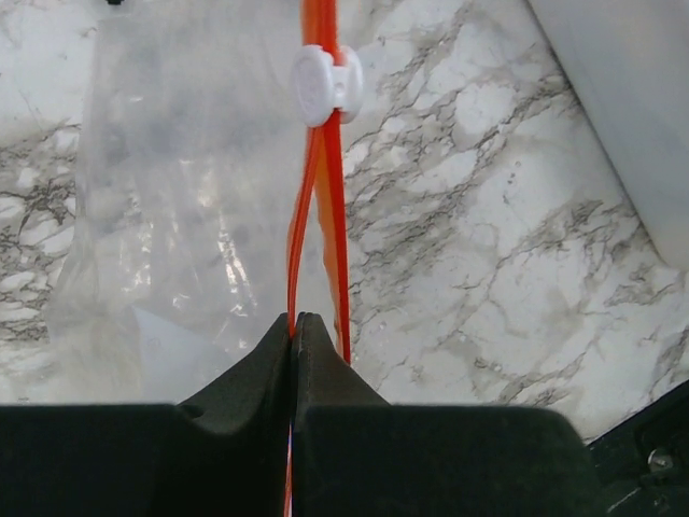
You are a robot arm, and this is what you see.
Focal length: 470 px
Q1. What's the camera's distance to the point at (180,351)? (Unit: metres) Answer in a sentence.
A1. The point at (180,351) has a depth from the camera of 0.341 m.

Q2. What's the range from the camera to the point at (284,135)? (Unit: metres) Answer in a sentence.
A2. The point at (284,135) sits 0.370 m from the camera.

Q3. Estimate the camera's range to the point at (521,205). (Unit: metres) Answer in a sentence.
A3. The point at (521,205) sits 0.437 m from the camera.

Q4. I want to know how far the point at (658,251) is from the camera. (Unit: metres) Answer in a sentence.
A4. In this image, the depth of the point at (658,251) is roughly 0.478 m.

